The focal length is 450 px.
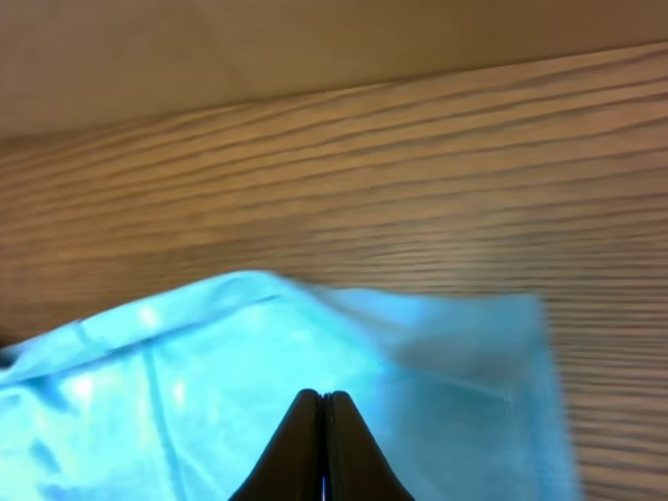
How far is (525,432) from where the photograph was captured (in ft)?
0.516

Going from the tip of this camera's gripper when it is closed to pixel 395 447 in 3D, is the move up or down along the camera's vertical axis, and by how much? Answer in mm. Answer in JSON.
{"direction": "down", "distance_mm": 38}

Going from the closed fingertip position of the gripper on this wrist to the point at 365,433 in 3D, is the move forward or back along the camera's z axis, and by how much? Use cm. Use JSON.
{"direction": "back", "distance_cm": 2.2}

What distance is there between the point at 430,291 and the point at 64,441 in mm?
174

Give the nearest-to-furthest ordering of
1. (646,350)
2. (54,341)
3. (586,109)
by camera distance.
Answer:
(646,350), (586,109), (54,341)

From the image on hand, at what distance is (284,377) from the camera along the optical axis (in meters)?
0.182

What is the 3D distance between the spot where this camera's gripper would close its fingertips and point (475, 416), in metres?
0.090

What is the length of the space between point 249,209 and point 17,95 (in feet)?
0.430

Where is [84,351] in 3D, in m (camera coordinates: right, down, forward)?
(-0.114, 0.046, 0.203)

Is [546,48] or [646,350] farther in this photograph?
[546,48]

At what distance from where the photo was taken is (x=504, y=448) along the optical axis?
6.20 inches

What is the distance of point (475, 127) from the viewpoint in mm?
192

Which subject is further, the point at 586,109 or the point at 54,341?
the point at 54,341

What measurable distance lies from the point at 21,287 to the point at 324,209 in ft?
0.554

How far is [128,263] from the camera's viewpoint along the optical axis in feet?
0.717

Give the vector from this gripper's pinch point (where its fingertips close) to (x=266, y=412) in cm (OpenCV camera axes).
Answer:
(-2.4, 3.0, 8.5)

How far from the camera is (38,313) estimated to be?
225 millimetres

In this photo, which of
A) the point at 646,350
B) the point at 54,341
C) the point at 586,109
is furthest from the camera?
the point at 54,341

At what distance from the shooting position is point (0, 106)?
0.227 meters

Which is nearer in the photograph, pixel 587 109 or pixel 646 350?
pixel 646 350

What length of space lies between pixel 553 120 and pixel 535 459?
0.129 meters

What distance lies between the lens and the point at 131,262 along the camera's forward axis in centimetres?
21.8

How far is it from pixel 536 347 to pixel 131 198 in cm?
19.8

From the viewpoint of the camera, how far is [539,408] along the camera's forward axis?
0.519 feet

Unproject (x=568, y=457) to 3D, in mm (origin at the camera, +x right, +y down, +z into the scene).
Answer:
(78, 69, 152)

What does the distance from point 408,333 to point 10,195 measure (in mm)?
237

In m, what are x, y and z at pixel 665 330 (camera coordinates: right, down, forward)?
(0.113, 0.027, 0.156)
